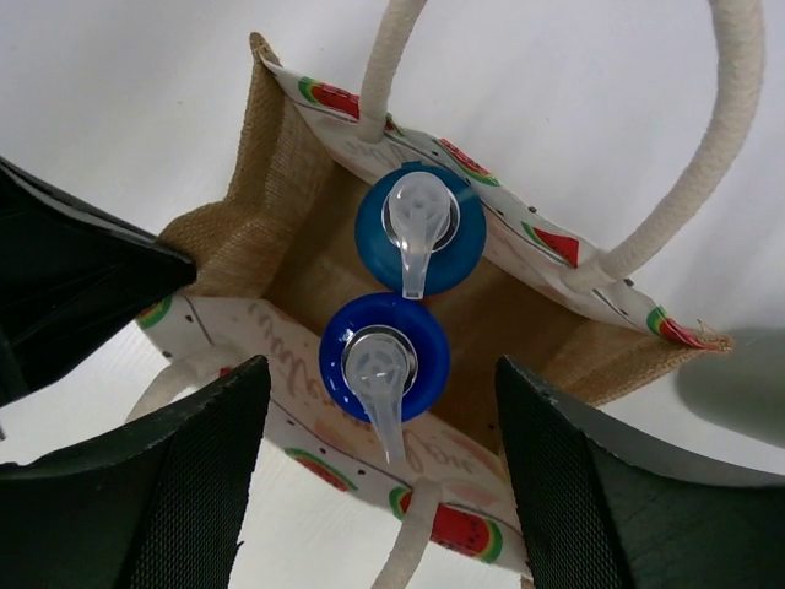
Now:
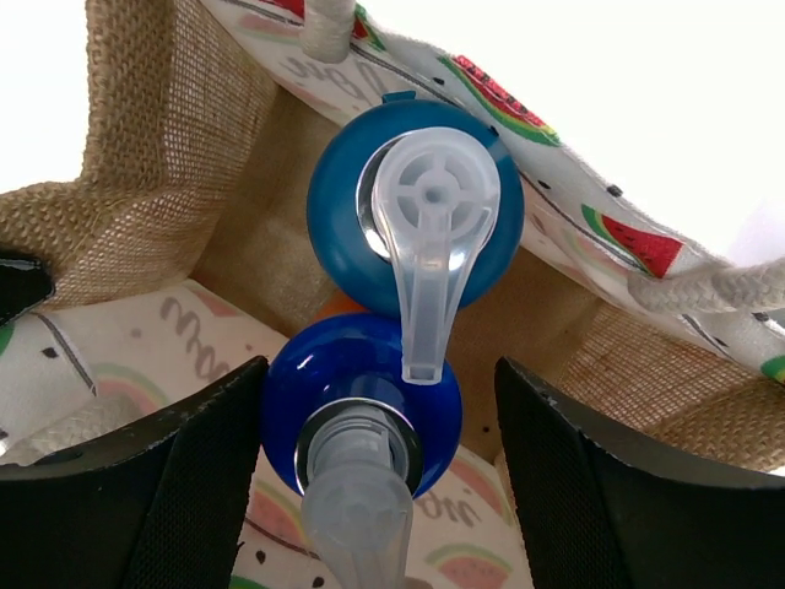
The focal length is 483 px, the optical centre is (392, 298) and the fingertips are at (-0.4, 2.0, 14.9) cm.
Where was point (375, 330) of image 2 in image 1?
[396, 302]
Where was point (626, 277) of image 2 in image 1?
[558, 271]
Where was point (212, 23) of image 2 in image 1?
[301, 122]
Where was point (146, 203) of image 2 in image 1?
[249, 225]
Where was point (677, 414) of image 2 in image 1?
[603, 367]
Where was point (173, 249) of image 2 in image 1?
[257, 262]
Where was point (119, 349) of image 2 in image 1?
[225, 326]
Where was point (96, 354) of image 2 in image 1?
[213, 325]
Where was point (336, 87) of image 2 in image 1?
[376, 161]
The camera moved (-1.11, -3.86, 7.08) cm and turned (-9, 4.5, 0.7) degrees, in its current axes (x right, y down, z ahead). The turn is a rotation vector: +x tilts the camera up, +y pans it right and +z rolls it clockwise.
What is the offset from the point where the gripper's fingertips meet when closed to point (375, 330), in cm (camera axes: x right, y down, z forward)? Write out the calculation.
Match in image 1: (396, 302)
Lens distortion: small
Corrected for the turn = (396, 302) rotated by (9, -4.5, -0.7) degrees = (357, 226)
Disparity in y = 226 − 330 = -104 px
Pixels from centre = 226 − 298 = -72 px
Depth = (focal length × move down − pixels from centre × move ahead) ÷ disparity = (483 × (-3.86) − (-72) × 7.08) ÷ (-104) = (-1864.38 − (-509.76)) ÷ (-104) = -1354.62 ÷ (-104) = 13.0 cm
Right of the camera = (x − centre x) × depth ÷ focal length = (375 − 392) × 13.0 ÷ 483 = -0.5 cm
Down from the camera = (y − centre y) × depth ÷ focal length = (330 − 298) × 13.0 ÷ 483 = 0.9 cm
From the fingertips = (right, down, depth) − fingertips = (-0.5, 0.9, 13.0) − (-0.4, 2.0, 14.9) = (-0.1, -1.1, -1.9) cm
Would closing now pinch that exact spot? no
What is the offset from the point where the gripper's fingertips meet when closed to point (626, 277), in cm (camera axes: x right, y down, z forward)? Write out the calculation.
Match in image 1: (558, 271)
Lens distortion: small
Corrected for the turn = (558, 271) rotated by (9, -4.5, -0.7) degrees = (519, 193)
Disparity in x = 519 − 626 = -107 px
Pixels from centre = 519 − 392 = 127 px
Depth = (focal length × move right − pixels from centre × move ahead) ÷ disparity = (483 × (-1.11) − 127 × 7.08) ÷ (-107) = (-536.13 − 899.16) ÷ (-107) = -1435.29 ÷ (-107) = 13.4 cm
Right of the camera = (x − centre x) × depth ÷ focal length = (626 − 392) × 13.4 ÷ 483 = 6.5 cm
Down from the camera = (y − centre y) × depth ÷ focal length = (277 − 298) × 13.4 ÷ 483 = -0.6 cm
From the fingertips = (right, down, depth) − fingertips = (6.5, -0.6, 13.4) − (-0.4, 2.0, 14.9) = (6.9, -2.6, -1.5) cm
Would closing now pinch that exact spot? no
